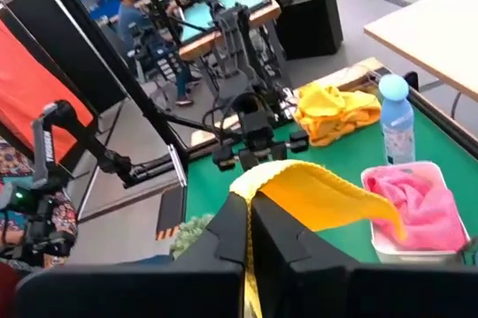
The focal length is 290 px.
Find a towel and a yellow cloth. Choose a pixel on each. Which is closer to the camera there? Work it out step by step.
Towel: at (423, 200), depth ≈ 50.5 cm
Yellow cloth: at (335, 110), depth ≈ 75.6 cm
Depths: 50.5 < 75.6
Closer to the camera: towel
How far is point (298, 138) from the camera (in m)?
0.533
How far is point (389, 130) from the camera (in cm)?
57.5
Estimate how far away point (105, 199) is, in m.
2.722
